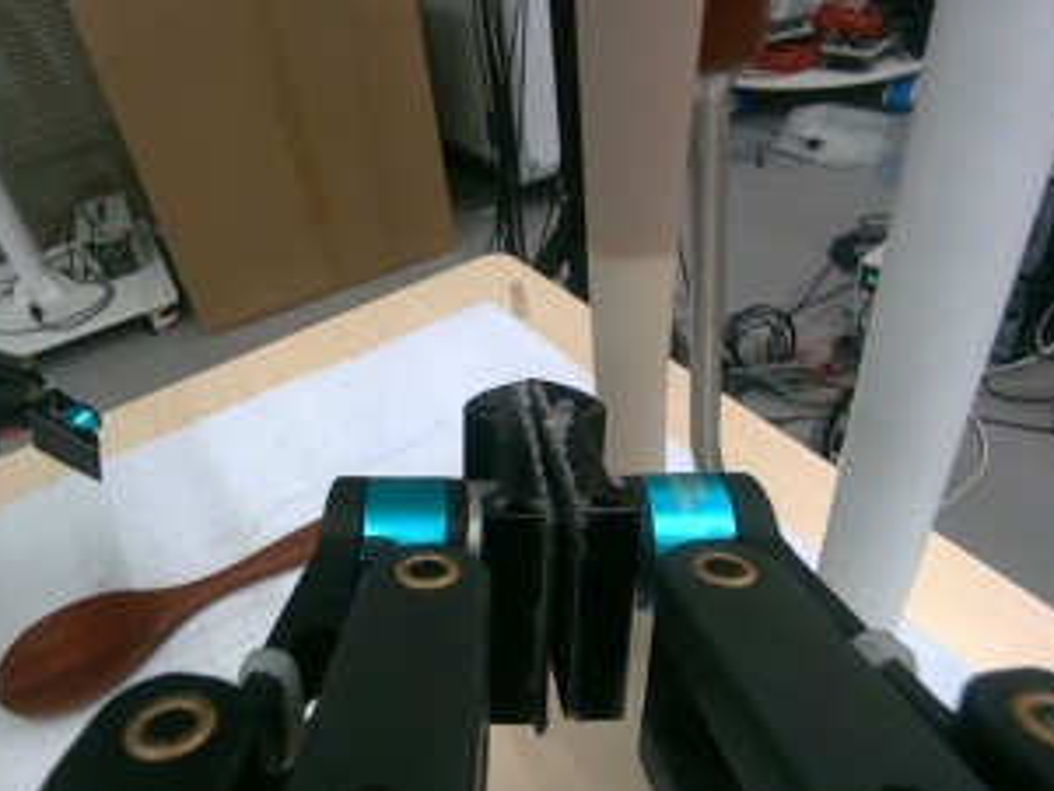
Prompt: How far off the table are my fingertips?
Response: 263 millimetres

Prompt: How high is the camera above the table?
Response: 338 millimetres

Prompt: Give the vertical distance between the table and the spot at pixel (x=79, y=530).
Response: 0 millimetres

